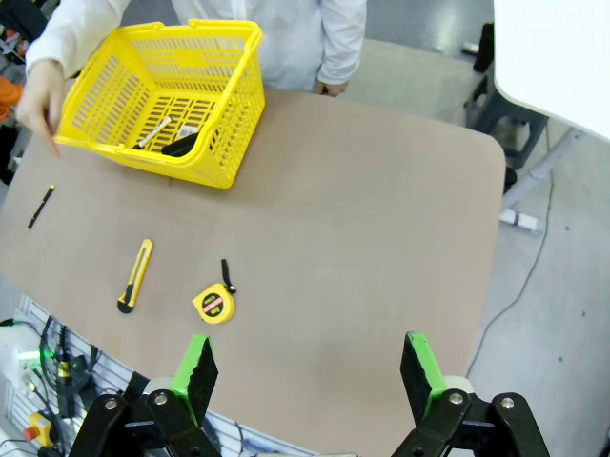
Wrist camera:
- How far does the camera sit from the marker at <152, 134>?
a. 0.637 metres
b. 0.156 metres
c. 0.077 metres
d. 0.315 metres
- a
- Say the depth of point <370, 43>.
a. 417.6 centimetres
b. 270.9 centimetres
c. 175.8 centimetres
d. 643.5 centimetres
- c
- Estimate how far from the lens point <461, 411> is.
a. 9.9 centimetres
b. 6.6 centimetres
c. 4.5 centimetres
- a
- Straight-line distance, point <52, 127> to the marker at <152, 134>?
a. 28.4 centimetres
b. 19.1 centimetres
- a
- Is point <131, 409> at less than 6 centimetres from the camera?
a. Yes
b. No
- b
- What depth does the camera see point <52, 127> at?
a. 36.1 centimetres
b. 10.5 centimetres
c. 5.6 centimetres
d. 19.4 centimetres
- a
